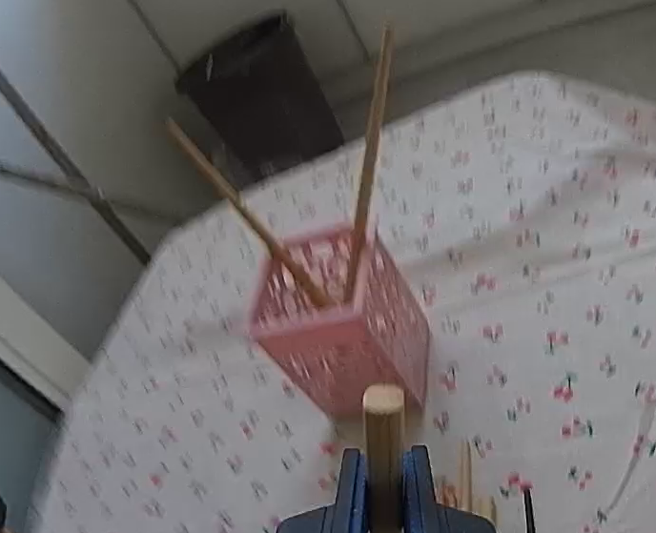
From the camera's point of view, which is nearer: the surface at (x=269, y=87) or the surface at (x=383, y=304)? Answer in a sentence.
Measured from the camera, the closer of the surface at (x=269, y=87) and the surface at (x=383, y=304) is the surface at (x=383, y=304).
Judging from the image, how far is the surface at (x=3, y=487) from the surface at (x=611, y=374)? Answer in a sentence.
The actual distance between the surface at (x=3, y=487) and the surface at (x=611, y=374) is close to 0.545 m.
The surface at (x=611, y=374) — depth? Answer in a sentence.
From the lens, the surface at (x=611, y=374) is about 0.307 m away.
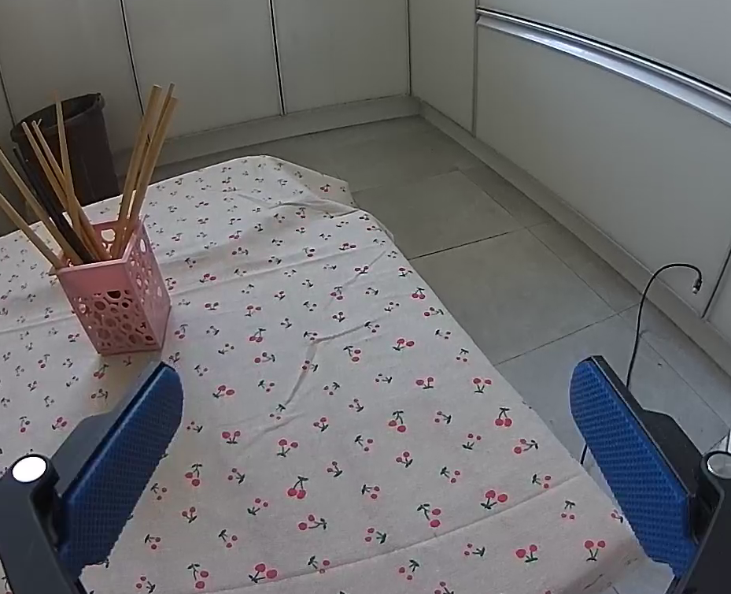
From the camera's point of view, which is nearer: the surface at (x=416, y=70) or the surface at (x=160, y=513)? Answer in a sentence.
Measured from the camera, the closer of the surface at (x=416, y=70) and the surface at (x=160, y=513) is the surface at (x=160, y=513).
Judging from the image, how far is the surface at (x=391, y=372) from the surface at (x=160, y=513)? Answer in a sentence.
The actual distance between the surface at (x=391, y=372) and the surface at (x=160, y=513) is close to 0.207 m.
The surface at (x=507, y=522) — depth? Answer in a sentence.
From the lens, the surface at (x=507, y=522) is about 0.277 m away.
